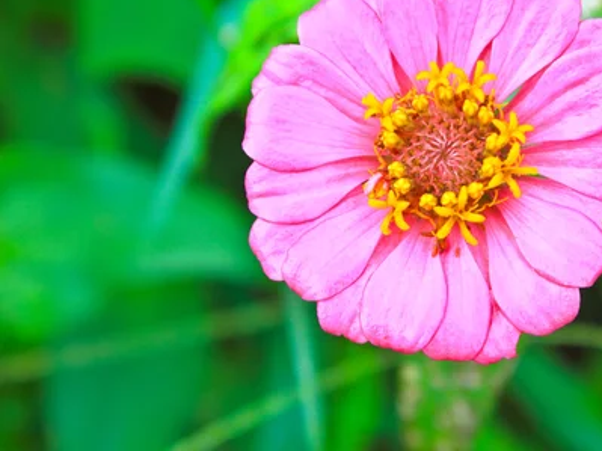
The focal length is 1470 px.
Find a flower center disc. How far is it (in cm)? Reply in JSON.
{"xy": [445, 153], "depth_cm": 21.7}
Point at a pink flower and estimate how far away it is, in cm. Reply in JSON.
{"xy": [448, 154], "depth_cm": 21.7}
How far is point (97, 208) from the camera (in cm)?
29.2
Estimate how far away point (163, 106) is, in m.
0.338
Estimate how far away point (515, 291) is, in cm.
20.1
